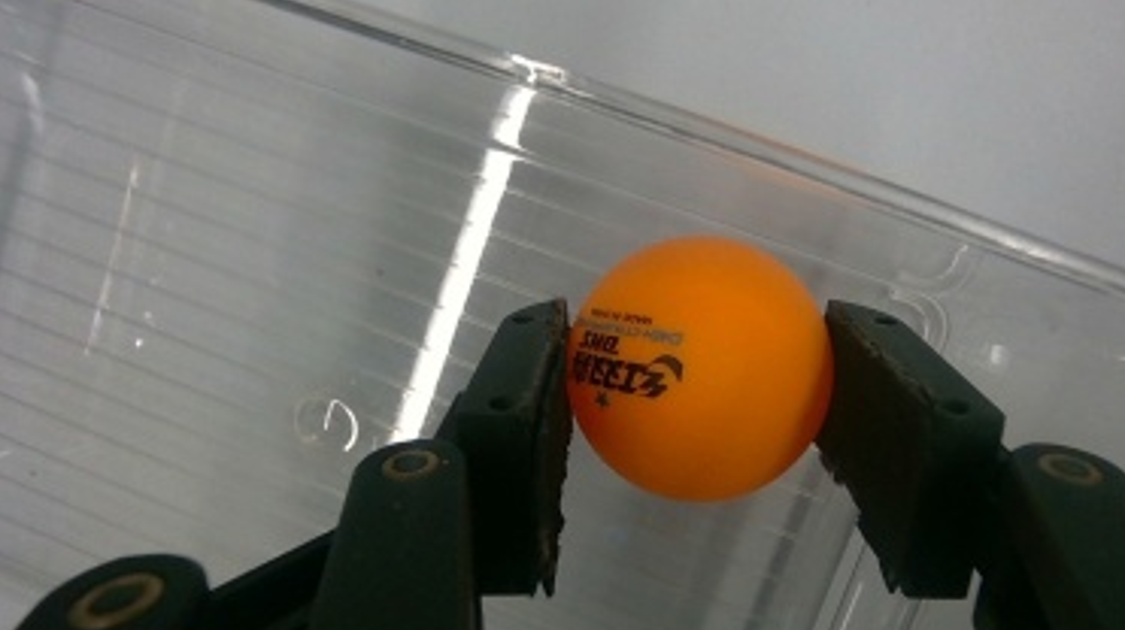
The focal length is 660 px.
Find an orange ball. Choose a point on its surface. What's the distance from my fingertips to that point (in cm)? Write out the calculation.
Where the fingertips would meet: at (696, 356), depth ≈ 11.4 cm
Orange ball: at (698, 349), depth ≈ 7.4 cm
Ahead = object depth − fingertip depth = 7.4 − 11.4 = -4.0 cm
Right of the fingertips ≈ -0.3 cm
Down from the fingertips ≈ -0.3 cm
Straight-line distance = √(ahead² + right² + down²) = √((-4.0)² + (-0.3)² + (-0.3)²) = 4.0 cm
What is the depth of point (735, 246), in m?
0.087
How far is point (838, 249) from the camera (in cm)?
14.8
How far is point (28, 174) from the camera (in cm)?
17.1
